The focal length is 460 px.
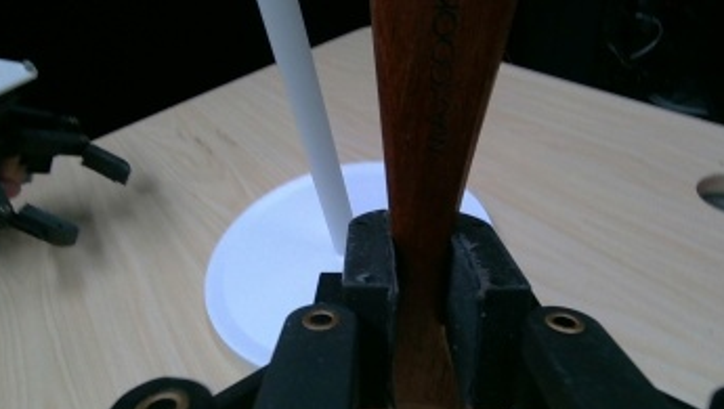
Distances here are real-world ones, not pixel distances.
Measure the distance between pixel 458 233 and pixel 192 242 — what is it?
1.092 feet

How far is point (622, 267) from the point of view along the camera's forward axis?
28.5 centimetres

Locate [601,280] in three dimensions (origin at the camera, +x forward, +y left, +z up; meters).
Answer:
(0.281, -0.150, -0.047)

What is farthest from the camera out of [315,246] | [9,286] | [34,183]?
[34,183]

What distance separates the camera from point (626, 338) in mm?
249

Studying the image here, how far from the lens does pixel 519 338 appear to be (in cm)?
7.4

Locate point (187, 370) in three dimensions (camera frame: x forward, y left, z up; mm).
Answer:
(286, 110, -105)

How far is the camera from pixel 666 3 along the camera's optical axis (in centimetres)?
139.9

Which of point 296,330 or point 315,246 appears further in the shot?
point 315,246

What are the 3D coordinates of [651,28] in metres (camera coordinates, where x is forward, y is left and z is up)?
(1.395, -0.895, 0.545)

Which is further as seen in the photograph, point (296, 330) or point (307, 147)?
point (307, 147)

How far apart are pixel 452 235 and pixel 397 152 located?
0.076 ft

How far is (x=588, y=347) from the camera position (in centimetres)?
6.3

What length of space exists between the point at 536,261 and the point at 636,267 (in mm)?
60

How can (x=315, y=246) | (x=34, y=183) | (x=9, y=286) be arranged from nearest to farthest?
(x=315, y=246) → (x=9, y=286) → (x=34, y=183)

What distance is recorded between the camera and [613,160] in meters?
0.364

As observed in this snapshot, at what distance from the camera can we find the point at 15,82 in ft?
1.085

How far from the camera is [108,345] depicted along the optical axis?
314 millimetres

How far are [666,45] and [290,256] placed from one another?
5.235ft

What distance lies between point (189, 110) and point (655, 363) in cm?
54.4

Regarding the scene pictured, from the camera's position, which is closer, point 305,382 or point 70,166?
point 305,382

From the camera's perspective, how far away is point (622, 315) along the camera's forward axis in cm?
26.0
